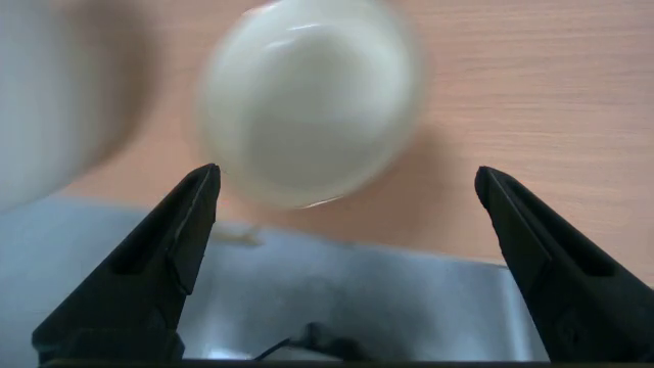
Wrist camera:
> Say the depth of point (152, 116). Measure in centimeters. Number only.
27.7
> Say the depth of the small bowl at (306, 102). Measure in centimeters. Number only.
24.5
> Say the depth of point (481, 346). Measure in centimeters. Number only.
82.0
> Say the depth of point (168, 79). Measure in centimeters. Number only.
28.8
> Say the depth of point (414, 137). Measure in centimeters. Number only.
21.6
